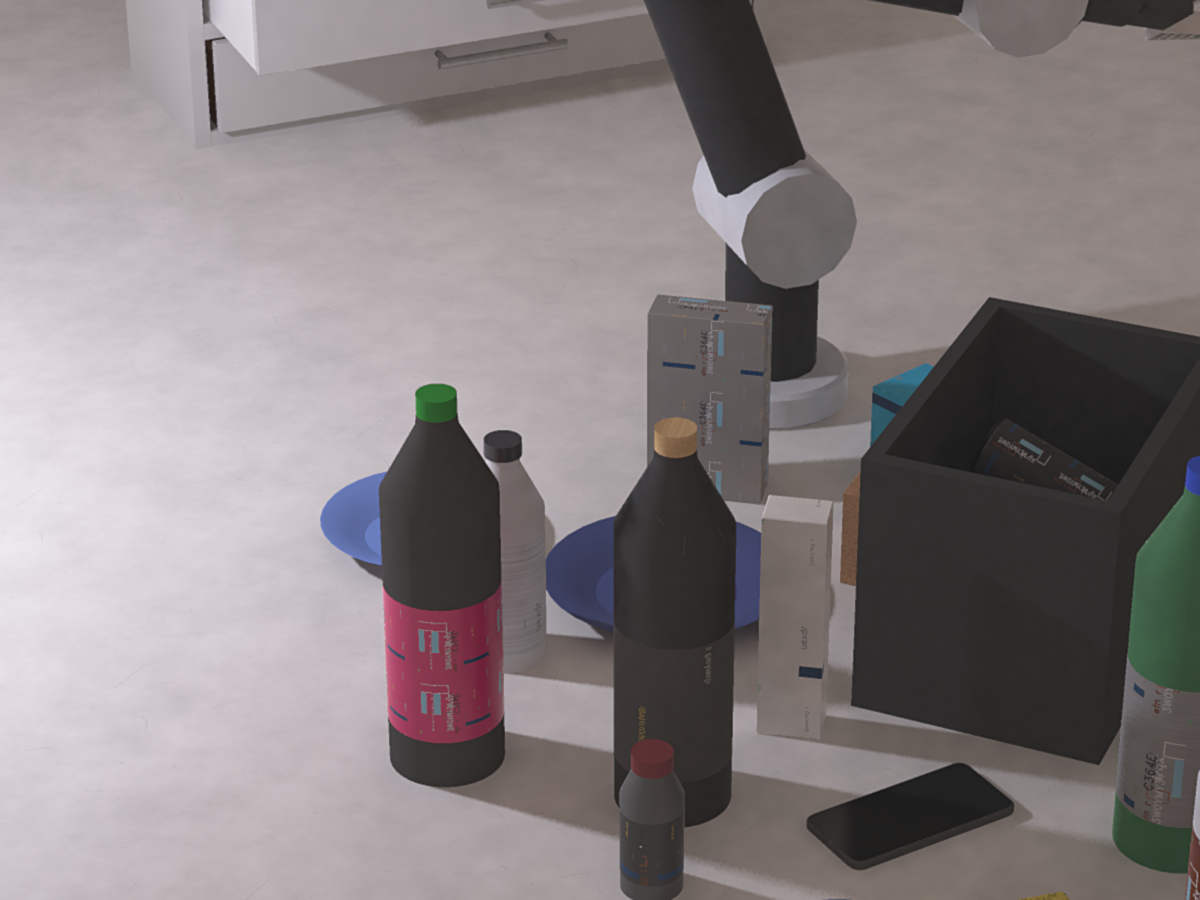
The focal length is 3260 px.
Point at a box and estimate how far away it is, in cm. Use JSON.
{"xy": [794, 616], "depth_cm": 244.4}
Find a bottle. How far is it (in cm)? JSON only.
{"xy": [652, 825], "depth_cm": 228.0}
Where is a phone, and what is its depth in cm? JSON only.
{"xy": [909, 816], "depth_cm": 239.1}
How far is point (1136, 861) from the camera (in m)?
2.352
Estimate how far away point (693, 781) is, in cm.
237.6
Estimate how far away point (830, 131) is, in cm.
352.3
